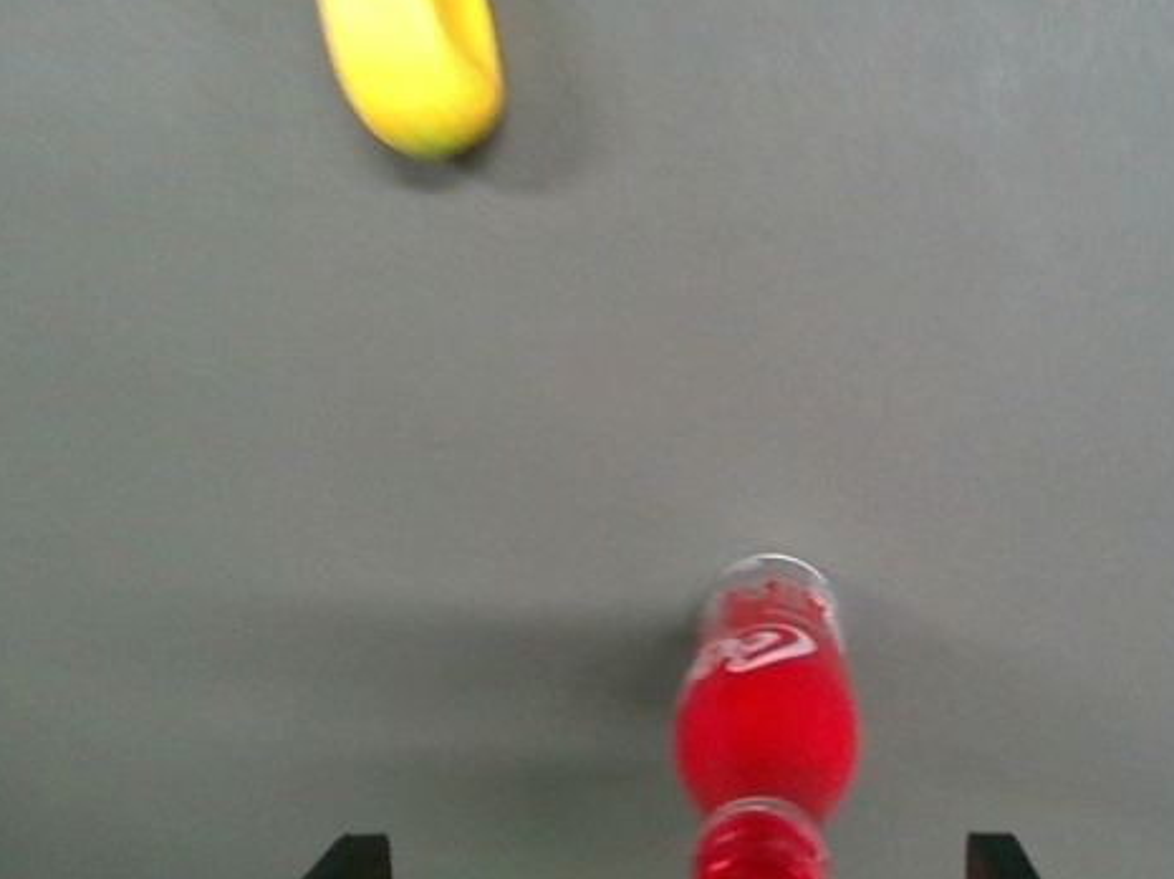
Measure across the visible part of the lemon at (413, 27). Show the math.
Actual size ≈ 5.4 cm
Endpoints: (326, 48), (491, 9)
Size in pixels = √((491 - 326)² + (48 - 9)²) = 170 px
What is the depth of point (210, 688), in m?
0.391
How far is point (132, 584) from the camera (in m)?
0.382
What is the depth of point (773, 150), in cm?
34.0
